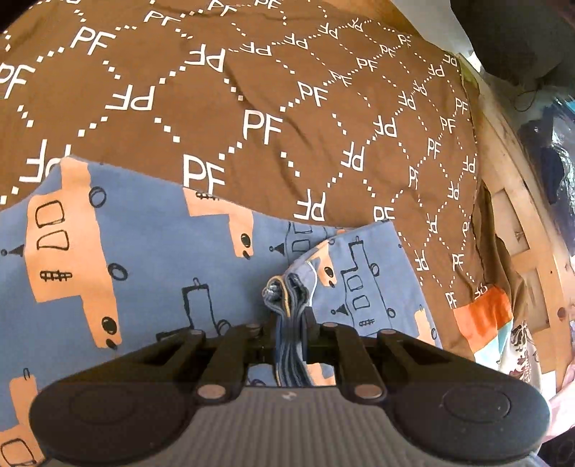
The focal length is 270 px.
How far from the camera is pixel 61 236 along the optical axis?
8.9 centimetres

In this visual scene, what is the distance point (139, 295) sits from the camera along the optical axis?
108mm

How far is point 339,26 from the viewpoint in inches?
10.95

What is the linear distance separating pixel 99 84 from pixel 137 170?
7.7cm

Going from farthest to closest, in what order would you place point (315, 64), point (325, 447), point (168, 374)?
point (315, 64)
point (168, 374)
point (325, 447)

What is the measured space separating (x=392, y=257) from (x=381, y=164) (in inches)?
4.12

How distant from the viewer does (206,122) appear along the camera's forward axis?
0.532 feet

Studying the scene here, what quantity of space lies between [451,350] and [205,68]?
1.224ft

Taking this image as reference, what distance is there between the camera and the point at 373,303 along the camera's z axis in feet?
0.659

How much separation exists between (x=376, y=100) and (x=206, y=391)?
12.62 inches

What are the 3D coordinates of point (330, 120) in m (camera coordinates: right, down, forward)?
(0.037, -0.118, 0.222)

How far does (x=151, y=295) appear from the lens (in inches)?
4.40

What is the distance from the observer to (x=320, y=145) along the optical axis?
21.8cm

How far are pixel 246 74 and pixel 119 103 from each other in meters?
0.103

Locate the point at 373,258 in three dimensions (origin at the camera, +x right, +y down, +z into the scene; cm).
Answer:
(7.1, 0.8, 21.9)

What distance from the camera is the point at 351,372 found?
0.230ft

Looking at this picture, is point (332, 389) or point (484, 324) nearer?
point (332, 389)

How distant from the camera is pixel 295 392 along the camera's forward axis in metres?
0.062

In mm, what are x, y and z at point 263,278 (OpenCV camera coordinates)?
(-16, 18, 159)

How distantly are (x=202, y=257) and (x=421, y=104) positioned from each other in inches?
13.94

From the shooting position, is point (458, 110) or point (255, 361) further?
point (458, 110)

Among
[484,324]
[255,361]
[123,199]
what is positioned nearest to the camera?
[255,361]

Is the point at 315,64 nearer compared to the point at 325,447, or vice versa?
the point at 325,447
